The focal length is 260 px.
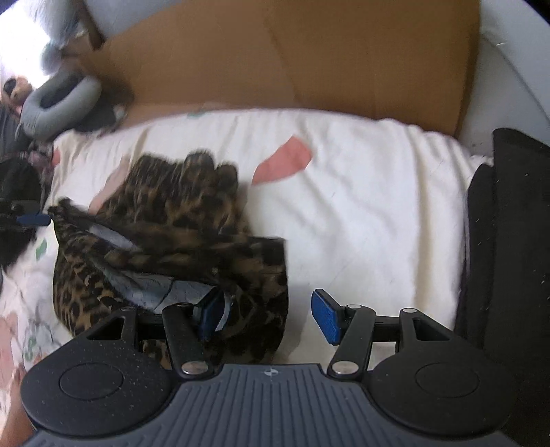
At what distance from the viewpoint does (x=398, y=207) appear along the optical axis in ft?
0.65

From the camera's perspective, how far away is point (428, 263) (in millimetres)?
170

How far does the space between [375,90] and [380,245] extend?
0.597 ft

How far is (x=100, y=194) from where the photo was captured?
0.34 meters

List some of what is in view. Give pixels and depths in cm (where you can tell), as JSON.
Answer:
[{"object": "leopard-print garment", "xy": [164, 219]}, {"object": "grey neck pillow", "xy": [58, 103]}, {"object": "brown cardboard sheet", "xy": [292, 58], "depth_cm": 25.3}, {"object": "white patterned bedsheet", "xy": [360, 192], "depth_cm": 22.5}]

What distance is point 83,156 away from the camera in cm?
43.5

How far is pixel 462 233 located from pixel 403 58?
0.18m

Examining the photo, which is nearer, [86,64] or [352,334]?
[352,334]

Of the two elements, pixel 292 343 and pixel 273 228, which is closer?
pixel 292 343

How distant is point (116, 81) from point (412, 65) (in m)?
0.70

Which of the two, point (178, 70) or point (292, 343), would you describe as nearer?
point (292, 343)

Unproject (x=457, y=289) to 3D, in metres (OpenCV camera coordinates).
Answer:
(0.140, 0.043, 0.155)

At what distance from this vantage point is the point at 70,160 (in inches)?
17.05

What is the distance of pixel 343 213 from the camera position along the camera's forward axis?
0.22 metres

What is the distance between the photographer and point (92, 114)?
1.626ft

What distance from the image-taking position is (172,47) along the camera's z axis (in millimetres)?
333

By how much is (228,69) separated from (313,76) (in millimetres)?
144

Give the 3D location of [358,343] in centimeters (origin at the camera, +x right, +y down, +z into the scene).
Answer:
(2.5, 3.2, 6.7)
